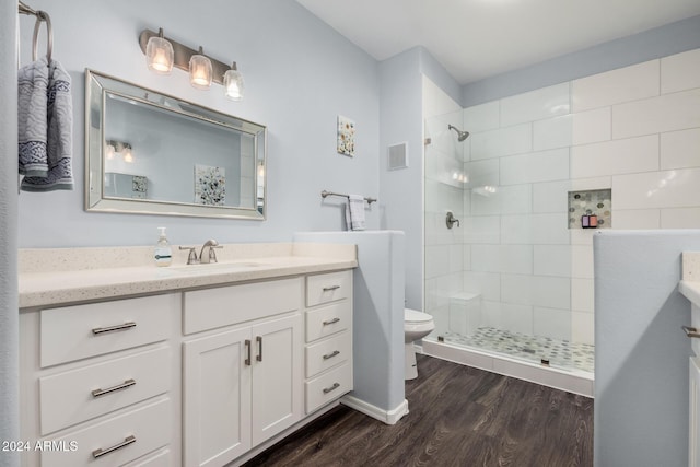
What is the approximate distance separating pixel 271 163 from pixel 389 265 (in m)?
1.04

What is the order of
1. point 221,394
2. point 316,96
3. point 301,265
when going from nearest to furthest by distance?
point 221,394 → point 301,265 → point 316,96

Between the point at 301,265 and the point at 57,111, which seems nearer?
the point at 57,111

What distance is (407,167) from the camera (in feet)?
9.45

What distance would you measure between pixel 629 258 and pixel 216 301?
1.48 m

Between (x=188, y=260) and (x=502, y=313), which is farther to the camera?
(x=502, y=313)

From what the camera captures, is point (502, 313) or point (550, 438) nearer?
point (550, 438)

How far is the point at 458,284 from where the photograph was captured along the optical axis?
3109mm

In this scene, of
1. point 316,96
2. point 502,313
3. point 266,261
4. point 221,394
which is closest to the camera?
point 221,394

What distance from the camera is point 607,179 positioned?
8.88 feet

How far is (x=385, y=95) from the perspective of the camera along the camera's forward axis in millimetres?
3027

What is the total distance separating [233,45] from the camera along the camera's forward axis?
6.26 feet

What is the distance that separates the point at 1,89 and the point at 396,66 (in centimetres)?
291

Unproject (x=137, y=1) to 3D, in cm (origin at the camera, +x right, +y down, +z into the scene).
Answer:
(-100, -109, 153)

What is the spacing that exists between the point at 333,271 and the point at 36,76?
1.30m

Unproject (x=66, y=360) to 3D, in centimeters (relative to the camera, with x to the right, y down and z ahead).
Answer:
(-76, 34, 87)

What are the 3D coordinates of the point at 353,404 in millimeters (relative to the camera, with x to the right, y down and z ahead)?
(22, 972, 1849)

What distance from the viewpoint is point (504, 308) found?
9.61ft

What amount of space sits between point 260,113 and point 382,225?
1.50 metres

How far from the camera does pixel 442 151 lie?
298 centimetres

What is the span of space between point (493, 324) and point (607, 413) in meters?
1.87

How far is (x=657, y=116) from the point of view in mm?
2543

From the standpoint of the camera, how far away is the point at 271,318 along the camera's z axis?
1.41 metres
